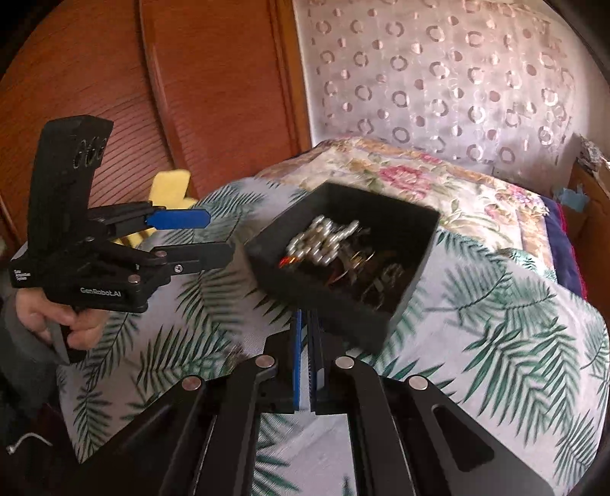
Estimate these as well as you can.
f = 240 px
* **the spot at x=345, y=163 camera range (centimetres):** 107.7
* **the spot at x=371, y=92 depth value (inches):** 61.6
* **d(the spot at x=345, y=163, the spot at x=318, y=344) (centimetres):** 112.3
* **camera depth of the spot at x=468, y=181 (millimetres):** 908
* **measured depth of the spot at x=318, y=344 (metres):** 0.090
